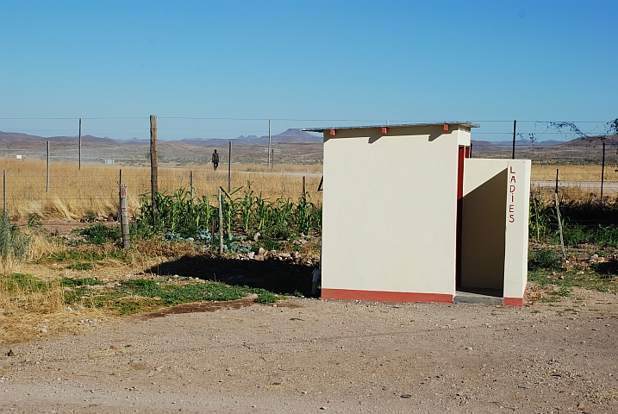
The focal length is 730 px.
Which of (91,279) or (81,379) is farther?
(91,279)

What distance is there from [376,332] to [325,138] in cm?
333

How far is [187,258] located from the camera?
14250mm

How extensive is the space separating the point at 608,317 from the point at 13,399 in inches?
294

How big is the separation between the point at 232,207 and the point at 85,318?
8301 mm

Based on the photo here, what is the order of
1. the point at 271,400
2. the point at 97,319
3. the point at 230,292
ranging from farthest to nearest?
1. the point at 230,292
2. the point at 97,319
3. the point at 271,400

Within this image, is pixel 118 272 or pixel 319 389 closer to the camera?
pixel 319 389

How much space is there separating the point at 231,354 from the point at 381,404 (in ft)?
7.20

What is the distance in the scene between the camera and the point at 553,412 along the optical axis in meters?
6.08

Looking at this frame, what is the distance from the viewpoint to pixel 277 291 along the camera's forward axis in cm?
1177

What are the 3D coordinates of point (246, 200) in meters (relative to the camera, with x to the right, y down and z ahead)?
(-1.53, -0.16, 17.98)

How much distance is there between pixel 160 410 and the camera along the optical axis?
605 cm

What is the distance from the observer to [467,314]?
1001 cm

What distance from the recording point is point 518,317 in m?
9.81

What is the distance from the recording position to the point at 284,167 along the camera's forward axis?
59719mm

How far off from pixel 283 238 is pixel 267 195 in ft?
30.3

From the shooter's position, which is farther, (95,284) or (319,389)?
(95,284)

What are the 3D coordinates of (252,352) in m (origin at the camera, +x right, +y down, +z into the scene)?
(-0.62, 1.59, 7.98)

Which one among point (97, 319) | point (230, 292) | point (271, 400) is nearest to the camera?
point (271, 400)

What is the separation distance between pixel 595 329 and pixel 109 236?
10778 mm

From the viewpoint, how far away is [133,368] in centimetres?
733

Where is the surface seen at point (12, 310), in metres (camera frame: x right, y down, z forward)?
(-3.91, 1.37, 9.62)

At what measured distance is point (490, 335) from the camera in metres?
8.81
